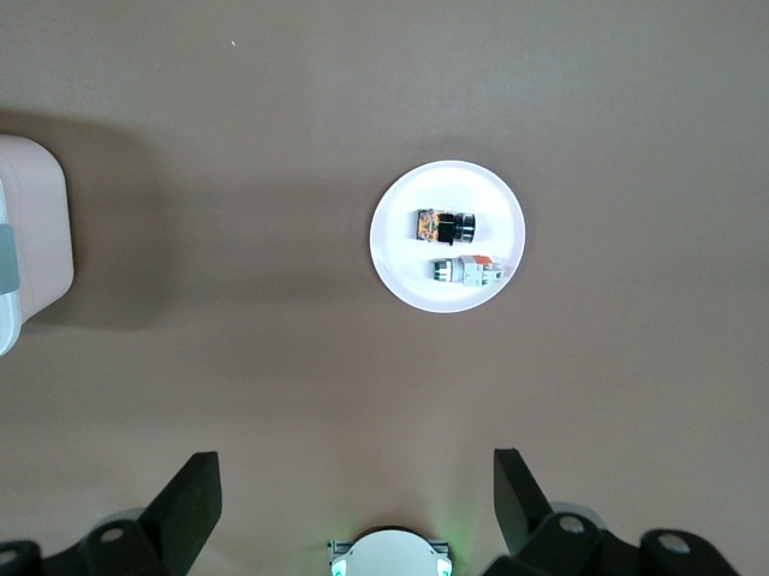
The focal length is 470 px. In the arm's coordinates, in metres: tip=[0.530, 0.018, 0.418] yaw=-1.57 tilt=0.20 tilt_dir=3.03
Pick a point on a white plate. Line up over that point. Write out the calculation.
White plate: pixel (449, 185)
Spot straight below the gripper: (381, 232)
Error right in the image: about 0.080 m
Error up in the image: about 0.055 m
Image right, in the arm's axes = (cos(yaw), sin(yaw)) = (cos(-1.57), sin(-1.57)) = (0.001, -1.000)
Image up, in the arm's axes = (-sin(yaw), cos(yaw)) = (1.000, 0.001)
Move = error right * image right + error up * image up = 0.080 * (0.001, -1.000) + 0.055 * (1.000, 0.001) = (0.055, -0.080) m
Target = tip + move = (0.530, 0.018) + (0.055, -0.080) = (0.585, -0.062) m
Distance to move = sqrt(0.055^2 + (-0.080)^2) = 0.097 m
Lined up already (within 0.02 m)? 0.097 >= 0.02, so no
